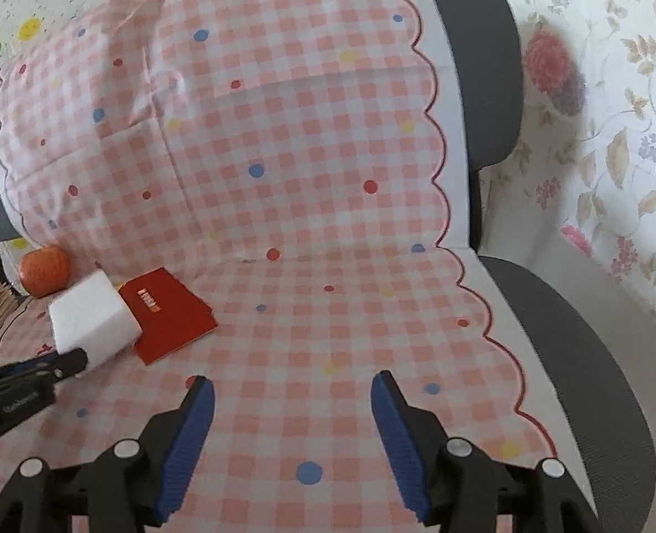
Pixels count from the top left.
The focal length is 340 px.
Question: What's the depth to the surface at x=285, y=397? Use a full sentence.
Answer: The surface at x=285, y=397 lies at roughly 21.3 centimeters from the camera.

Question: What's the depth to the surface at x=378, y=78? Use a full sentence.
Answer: The surface at x=378, y=78 lies at roughly 29.7 centimeters from the camera.

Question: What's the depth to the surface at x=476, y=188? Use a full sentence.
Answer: The surface at x=476, y=188 lies at roughly 35.2 centimeters from the camera.

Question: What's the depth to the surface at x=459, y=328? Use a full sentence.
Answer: The surface at x=459, y=328 lies at roughly 25.8 centimeters from the camera.

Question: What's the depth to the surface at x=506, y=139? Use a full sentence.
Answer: The surface at x=506, y=139 lies at roughly 31.6 centimeters from the camera.

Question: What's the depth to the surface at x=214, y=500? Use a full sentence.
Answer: The surface at x=214, y=500 lies at roughly 14.7 centimeters from the camera.

